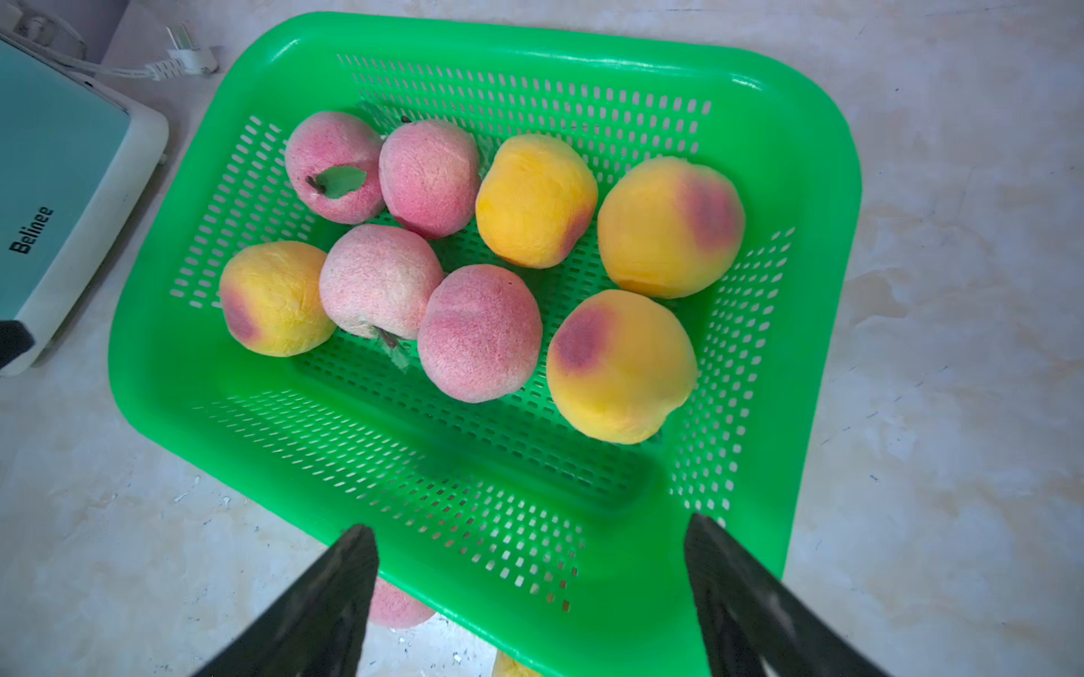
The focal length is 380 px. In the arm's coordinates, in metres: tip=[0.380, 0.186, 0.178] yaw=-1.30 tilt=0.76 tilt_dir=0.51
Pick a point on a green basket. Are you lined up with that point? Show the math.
Green basket: at (528, 523)
Going straight down, the gripper lands at: (585, 478)
Error right in the picture ≈ -0.029 m
Error up in the picture ≈ -0.020 m
Picture right, in the arm's axes = (cos(yaw), sin(yaw)) = (cos(-1.30), sin(-1.30)) = (0.267, -0.964)
Picture up, in the arm's axes = (-sin(yaw), cos(yaw)) = (0.964, 0.267)
Move = error right · picture right + error up · picture up = -0.029 · (0.267, -0.964) + (-0.020) · (0.964, 0.267) = (-0.027, 0.023) m
New position = tip + move = (0.380, 0.186) + (-0.027, 0.023) = (0.353, 0.209) m
Length of the move = √((-0.027)² + 0.023²) = 0.035 m
Lined up (within 0.02 m)? 0.035 ≥ 0.02, so no
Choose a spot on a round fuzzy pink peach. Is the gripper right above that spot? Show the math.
Round fuzzy pink peach: at (333, 139)
Going straight down, the gripper lands at: (585, 478)
Error right in the picture ≈ -0.161 m
Error up in the picture ≈ 0.209 m
Picture right, in the arm's axes = (cos(yaw), sin(yaw)) = (cos(-1.30), sin(-1.30)) = (0.267, -0.964)
Picture up, in the arm's axes = (-sin(yaw), cos(yaw)) = (0.964, 0.267)
Move = error right · picture right + error up · picture up = -0.161 · (0.267, -0.964) + 0.209 · (0.964, 0.267) = (0.158, 0.211) m
New position = tip + move = (0.380, 0.186) + (0.158, 0.211) = (0.538, 0.397) m
Length of the move = √(0.158² + 0.211²) = 0.264 m
Lined up (within 0.02 m)? 0.264 ≥ 0.02, so no
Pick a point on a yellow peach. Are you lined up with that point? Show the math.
Yellow peach: at (619, 360)
Going straight down, the gripper lands at: (585, 478)
Error right in the picture ≈ 0.024 m
Error up in the picture ≈ 0.058 m
Picture right, in the arm's axes = (cos(yaw), sin(yaw)) = (cos(-1.30), sin(-1.30)) = (0.267, -0.964)
Picture up, in the arm's axes = (-sin(yaw), cos(yaw)) = (0.964, 0.267)
Move = error right · picture right + error up · picture up = 0.024 · (0.267, -0.964) + 0.058 · (0.964, 0.267) = (0.062, -0.008) m
New position = tip + move = (0.380, 0.186) + (0.062, -0.008) = (0.442, 0.178) m
Length of the move = √(0.062² + (-0.008)²) = 0.063 m
Lined up (within 0.02 m)? 0.063 ≥ 0.02, so no
